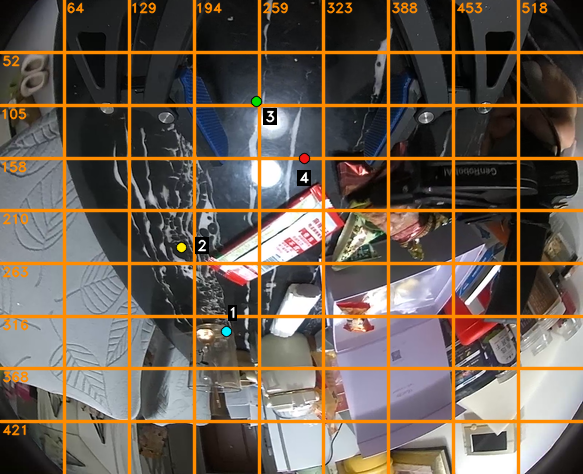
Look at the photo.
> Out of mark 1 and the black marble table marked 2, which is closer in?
black marble table marked 2
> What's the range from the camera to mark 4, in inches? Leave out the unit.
6.8
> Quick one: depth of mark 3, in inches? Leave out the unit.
5.3
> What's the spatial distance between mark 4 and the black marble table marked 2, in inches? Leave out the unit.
5.9
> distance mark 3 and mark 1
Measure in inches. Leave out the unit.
13.2
